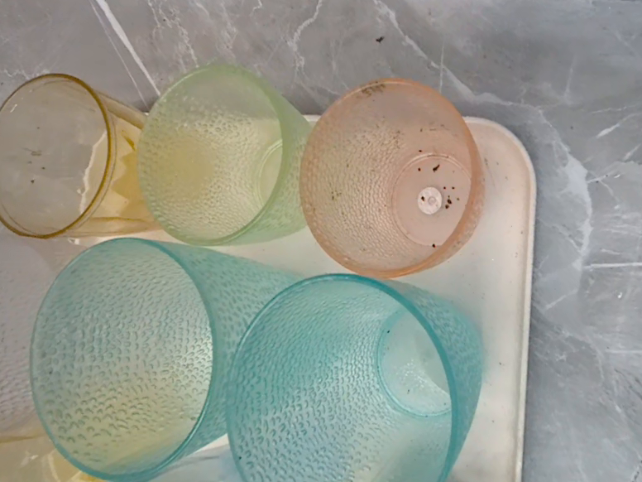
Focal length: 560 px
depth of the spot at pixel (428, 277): 0.286m
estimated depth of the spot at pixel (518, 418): 0.262m
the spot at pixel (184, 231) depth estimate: 0.251m
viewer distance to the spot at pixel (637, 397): 0.243m
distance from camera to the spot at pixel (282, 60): 0.336m
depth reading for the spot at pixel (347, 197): 0.260m
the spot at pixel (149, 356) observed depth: 0.214m
